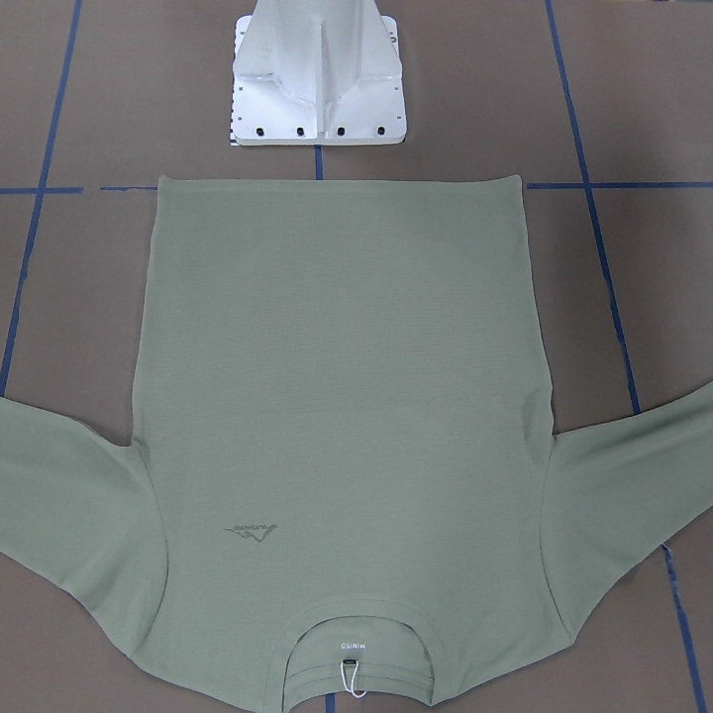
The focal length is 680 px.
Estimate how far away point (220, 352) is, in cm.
88.3
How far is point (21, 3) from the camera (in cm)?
112.6
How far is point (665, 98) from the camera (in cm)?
111.5
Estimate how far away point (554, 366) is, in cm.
88.9
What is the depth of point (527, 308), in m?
0.926
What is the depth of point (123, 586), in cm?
75.4
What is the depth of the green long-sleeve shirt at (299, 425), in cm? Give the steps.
Edges: (193, 674), (405, 176)
Real size ~ 70.8 cm
Apparent size = sqrt((405 - 193)**2 + (674 - 176)**2) = 541 px
Distance from the camera = focal length * real size / apparent size = 680 * 70.8 / 541 = 89.0 cm
